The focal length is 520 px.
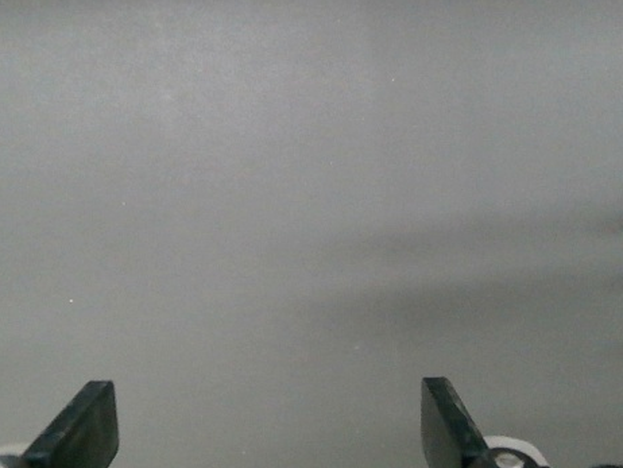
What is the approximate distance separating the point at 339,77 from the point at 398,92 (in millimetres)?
63

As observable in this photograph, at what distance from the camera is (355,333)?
1.929ft

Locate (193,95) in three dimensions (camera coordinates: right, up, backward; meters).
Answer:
(-0.122, 0.143, -0.532)

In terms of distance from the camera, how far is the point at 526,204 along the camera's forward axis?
0.562 metres

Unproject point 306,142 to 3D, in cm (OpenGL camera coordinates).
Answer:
(-0.5, 9.6, -54.4)

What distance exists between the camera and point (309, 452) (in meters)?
0.617

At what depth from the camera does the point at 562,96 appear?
539mm

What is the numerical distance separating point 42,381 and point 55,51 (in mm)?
364

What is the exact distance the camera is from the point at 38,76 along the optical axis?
52.5cm

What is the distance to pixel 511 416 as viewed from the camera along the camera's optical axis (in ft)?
2.007

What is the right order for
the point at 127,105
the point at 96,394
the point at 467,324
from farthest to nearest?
the point at 467,324 → the point at 127,105 → the point at 96,394

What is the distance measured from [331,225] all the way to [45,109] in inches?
12.70

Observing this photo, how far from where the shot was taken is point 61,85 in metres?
0.528

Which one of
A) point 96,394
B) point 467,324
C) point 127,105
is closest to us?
point 96,394

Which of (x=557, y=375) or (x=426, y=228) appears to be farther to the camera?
(x=557, y=375)

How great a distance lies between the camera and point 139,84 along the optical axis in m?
0.529

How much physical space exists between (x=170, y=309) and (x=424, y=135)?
13.10 inches

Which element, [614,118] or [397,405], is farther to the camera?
[397,405]

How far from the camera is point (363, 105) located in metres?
0.538

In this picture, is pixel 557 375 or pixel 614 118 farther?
pixel 557 375

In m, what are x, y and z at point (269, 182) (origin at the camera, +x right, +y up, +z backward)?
(-0.045, 0.054, -0.552)

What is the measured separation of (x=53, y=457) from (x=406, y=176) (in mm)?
478

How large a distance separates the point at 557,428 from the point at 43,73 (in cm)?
69.0
